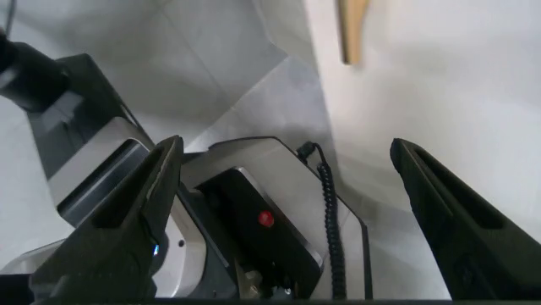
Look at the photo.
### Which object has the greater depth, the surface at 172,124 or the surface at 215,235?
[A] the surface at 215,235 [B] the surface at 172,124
B

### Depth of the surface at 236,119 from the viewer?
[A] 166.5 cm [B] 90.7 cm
B

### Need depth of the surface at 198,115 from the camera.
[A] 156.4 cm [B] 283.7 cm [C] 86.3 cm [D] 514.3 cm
C

